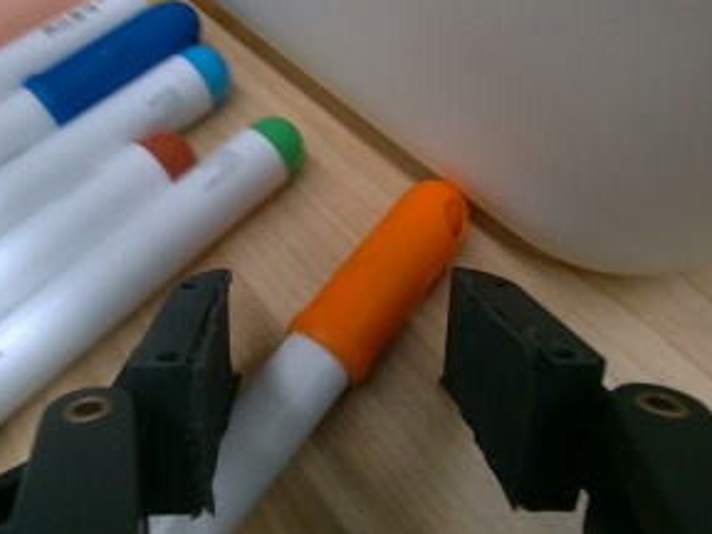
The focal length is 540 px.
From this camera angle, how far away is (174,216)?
108 mm

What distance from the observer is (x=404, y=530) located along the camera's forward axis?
0.10 m

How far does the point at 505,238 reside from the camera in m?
0.13

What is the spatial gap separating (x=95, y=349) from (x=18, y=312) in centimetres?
1.7

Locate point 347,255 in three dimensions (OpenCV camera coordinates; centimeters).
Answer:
(-0.2, -0.2, 12.2)

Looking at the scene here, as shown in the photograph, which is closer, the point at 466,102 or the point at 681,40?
the point at 681,40

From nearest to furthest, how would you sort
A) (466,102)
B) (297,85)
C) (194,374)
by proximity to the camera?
(194,374) < (466,102) < (297,85)

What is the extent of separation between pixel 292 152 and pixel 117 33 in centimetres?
5.5

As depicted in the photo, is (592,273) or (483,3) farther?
(592,273)

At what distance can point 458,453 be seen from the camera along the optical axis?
105 mm

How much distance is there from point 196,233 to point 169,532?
0.06m

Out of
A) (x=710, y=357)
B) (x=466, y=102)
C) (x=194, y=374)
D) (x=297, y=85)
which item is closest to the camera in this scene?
(x=194, y=374)

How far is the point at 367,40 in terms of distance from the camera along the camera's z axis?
0.11 m

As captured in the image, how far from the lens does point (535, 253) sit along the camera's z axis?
127 millimetres

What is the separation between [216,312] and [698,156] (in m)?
0.07

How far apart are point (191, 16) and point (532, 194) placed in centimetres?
9.5

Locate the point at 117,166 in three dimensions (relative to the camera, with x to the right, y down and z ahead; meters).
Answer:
(-0.052, -0.022, 0.111)

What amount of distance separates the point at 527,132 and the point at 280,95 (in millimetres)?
72

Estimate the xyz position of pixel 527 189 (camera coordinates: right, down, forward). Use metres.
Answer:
(0.031, -0.014, 0.104)

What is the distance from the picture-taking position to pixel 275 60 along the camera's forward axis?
0.484 ft

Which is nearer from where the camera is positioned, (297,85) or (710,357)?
(710,357)

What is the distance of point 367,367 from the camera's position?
4.13 inches

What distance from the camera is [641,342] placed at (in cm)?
12.0
